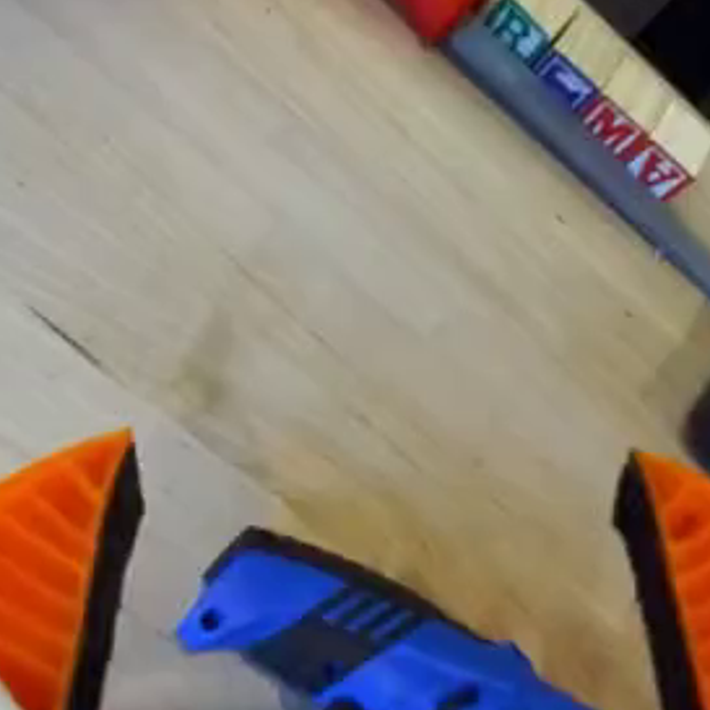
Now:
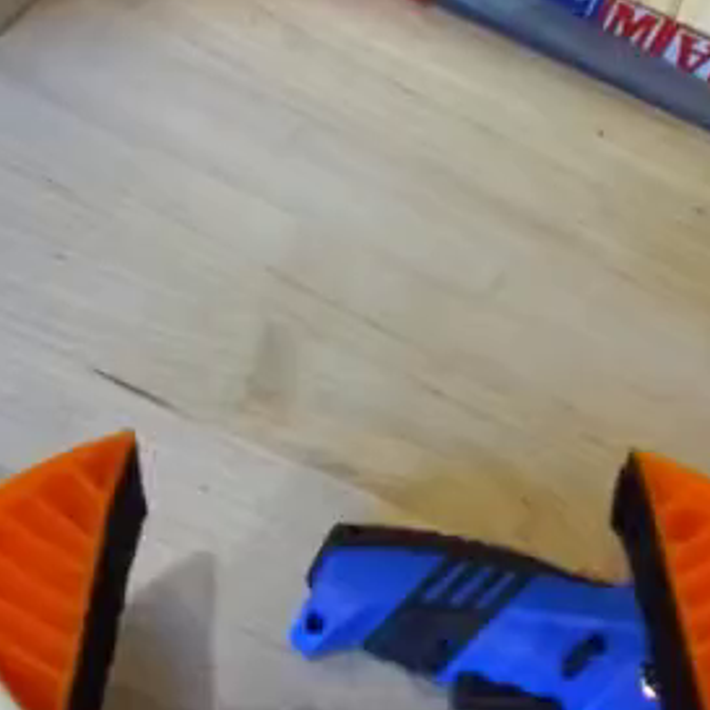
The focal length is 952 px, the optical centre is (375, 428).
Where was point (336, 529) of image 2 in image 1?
[248, 531]
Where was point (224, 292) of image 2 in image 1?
[182, 268]
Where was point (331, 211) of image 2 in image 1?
[302, 219]
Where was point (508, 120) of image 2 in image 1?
[481, 182]
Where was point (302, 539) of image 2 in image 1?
[207, 533]
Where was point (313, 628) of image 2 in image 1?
[207, 624]
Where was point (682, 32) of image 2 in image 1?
[652, 149]
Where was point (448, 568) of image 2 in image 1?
[349, 594]
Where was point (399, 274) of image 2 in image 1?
[352, 297]
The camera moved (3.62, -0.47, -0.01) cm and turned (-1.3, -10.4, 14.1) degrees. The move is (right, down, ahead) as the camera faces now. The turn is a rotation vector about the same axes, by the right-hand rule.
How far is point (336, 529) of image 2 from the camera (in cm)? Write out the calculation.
Match in image 1: (248, 531)
Lens distortion: small
Without the rotation = (248, 531) rotated by (1.3, 10.4, -14.1) degrees = (446, 515)
Disparity in x = 446 - 336 = 110 px
Pixels from centre = 446 - 375 = 71 px
Depth = (focal length × move right - pixels from centre × move ahead) / disparity = (952 × 3.62 - 71 × (-0.01)) / 110 = (3446.24 - (-0.71)) / 110 = 3446.95 / 110 = 31.3 cm
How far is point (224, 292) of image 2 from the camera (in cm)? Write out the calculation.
Match in image 1: (182, 268)
Lens distortion: small
Without the rotation = (182, 268) rotated by (1.3, 10.4, -14.1) degrees = (320, 280)
Disparity in x = 320 - 224 = 96 px
Pixels from centre = 320 - 375 = -55 px
Depth = (focal length × move right - pixels from centre × move ahead) / disparity = (952 × 3.62 - (-55) × (-0.01)) / 96 = (3446.24 - 0.55) / 96 = 3445.69 / 96 = 35.9 cm
